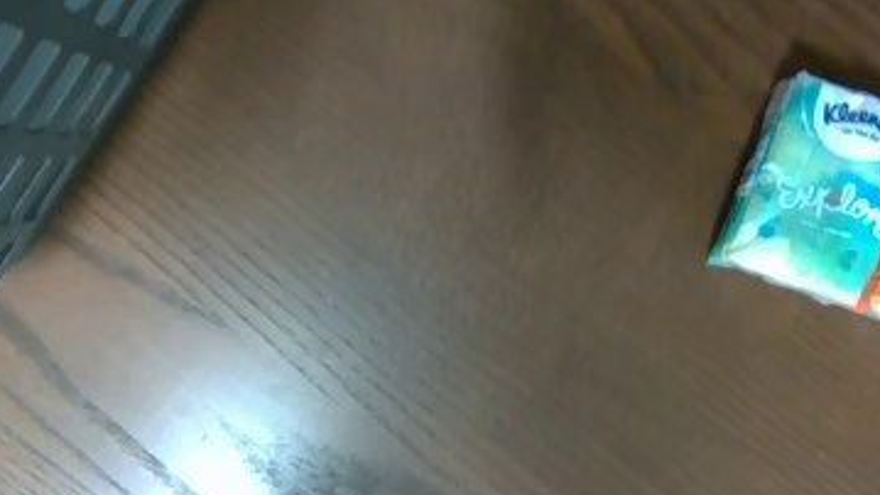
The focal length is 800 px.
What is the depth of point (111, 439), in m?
0.337
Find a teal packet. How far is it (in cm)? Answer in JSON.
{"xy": [844, 143], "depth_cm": 28.1}
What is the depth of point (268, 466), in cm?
33.5
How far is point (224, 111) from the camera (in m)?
0.319
